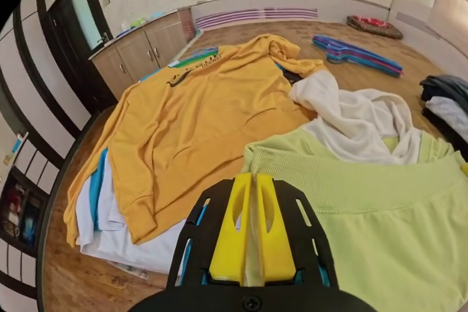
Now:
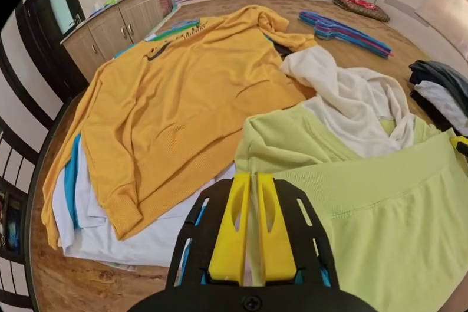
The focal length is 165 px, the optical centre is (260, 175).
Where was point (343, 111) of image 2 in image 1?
[344, 131]
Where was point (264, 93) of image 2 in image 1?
[270, 120]
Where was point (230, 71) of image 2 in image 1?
[240, 100]
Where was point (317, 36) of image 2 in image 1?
[328, 60]
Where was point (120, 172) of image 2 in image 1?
[140, 185]
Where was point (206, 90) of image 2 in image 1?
[219, 117]
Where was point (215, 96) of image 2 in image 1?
[226, 123]
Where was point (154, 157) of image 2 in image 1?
[170, 175]
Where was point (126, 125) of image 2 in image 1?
[148, 145]
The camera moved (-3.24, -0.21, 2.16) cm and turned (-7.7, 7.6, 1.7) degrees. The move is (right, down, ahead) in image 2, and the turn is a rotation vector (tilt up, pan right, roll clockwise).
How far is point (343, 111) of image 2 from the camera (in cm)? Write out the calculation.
Same point in image 1: (344, 131)
Lens distortion: too large to triangulate
Estimated depth ≈ 29.1 cm
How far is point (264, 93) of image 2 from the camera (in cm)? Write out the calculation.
Same point in image 1: (270, 120)
Lens distortion: too large to triangulate
Estimated depth ≈ 27.8 cm
